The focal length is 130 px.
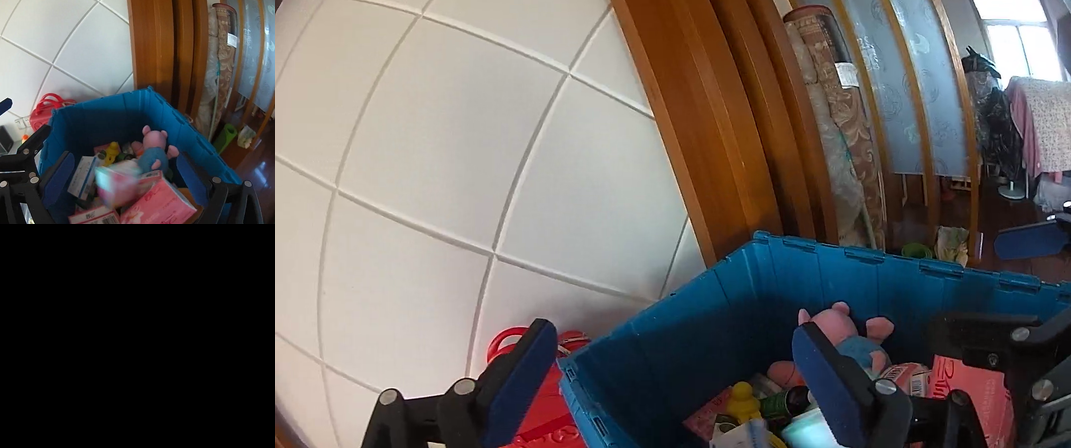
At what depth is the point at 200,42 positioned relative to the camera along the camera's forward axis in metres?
0.610

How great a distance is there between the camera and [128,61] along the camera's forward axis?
703 mm

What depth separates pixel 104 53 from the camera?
2.052 ft

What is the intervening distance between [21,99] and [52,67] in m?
0.300

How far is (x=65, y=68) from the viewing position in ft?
1.903

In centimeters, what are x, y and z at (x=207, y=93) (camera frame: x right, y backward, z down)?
(50.6, -82.3, -13.3)

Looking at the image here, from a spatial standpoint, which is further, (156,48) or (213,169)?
(156,48)

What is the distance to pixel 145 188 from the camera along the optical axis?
0.237 meters

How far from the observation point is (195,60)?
2.256ft

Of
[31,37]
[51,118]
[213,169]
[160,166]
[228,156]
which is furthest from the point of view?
[228,156]

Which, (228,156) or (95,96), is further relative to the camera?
(228,156)

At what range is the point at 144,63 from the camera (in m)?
0.622

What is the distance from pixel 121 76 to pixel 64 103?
357mm

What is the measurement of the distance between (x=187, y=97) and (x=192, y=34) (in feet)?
1.381

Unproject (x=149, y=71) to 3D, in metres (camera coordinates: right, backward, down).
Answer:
(0.066, -0.658, -0.214)

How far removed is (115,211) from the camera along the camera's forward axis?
0.214 m

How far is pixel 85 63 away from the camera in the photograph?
0.617 metres

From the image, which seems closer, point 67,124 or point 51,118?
point 51,118

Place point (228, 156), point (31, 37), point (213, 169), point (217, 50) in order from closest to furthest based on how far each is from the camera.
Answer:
1. point (213, 169)
2. point (31, 37)
3. point (217, 50)
4. point (228, 156)

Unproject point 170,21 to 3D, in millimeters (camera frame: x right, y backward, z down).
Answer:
(171, -496, -438)

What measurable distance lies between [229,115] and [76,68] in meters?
1.415

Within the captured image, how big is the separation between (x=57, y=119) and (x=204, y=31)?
0.878m

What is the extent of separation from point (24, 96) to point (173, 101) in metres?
0.942
